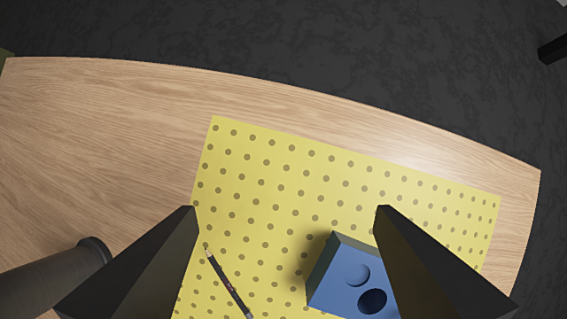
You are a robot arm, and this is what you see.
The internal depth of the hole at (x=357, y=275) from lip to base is 0.6 cm.
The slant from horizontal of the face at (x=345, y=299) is 0 deg.
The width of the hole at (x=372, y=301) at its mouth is 3.8 cm.
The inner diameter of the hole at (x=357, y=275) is 3.1 cm.
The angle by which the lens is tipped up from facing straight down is 4 deg.
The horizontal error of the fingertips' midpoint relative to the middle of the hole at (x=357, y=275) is 12.3 cm.
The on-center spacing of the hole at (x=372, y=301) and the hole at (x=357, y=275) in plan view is 4.4 cm.
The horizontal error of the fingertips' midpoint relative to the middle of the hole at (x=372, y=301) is 16.6 cm.
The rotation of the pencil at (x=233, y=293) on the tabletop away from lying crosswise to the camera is 61 deg.
